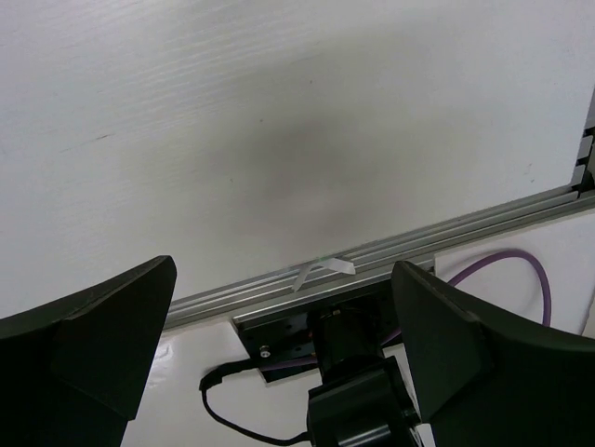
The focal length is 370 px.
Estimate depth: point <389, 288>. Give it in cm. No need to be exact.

Point <389, 288> sits about 36 cm away.

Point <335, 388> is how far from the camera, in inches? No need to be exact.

Point <335, 388> sits about 10 in away.

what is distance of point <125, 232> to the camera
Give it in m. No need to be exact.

0.28 m, roughly.

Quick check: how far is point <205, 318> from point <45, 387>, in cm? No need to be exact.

It's about 28 cm.

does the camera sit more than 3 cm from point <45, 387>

yes

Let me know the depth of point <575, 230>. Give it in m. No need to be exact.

I'd say 0.35 m.

